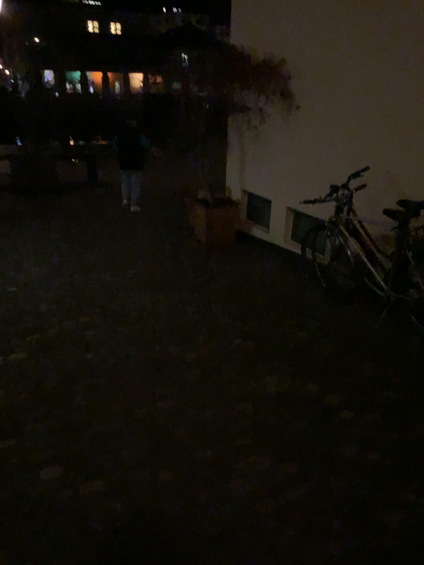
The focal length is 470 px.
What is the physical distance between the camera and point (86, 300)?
4.08 metres

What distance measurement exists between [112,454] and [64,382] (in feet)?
2.55

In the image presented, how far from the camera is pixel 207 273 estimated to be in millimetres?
4957

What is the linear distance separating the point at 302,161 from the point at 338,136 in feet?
2.02

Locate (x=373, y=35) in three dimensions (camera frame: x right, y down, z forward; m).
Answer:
(1.32, -1.97, 3.82)

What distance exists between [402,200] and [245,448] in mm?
2133

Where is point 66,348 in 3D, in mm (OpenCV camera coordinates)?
(-971, 486, 3145)

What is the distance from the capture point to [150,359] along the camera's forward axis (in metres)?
3.01

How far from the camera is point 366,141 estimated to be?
13.2 ft

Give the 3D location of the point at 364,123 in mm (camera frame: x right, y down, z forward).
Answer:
(1316, -1311, 4027)

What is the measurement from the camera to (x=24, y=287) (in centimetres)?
434

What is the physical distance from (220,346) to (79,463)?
1.40 meters

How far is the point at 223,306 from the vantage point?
3.99 metres

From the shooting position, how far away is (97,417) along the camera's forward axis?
7.78 ft

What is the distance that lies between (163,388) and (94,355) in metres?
0.63

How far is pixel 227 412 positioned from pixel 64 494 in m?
0.90

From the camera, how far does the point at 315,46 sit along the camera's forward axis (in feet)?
14.9

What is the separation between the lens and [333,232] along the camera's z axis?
405 centimetres
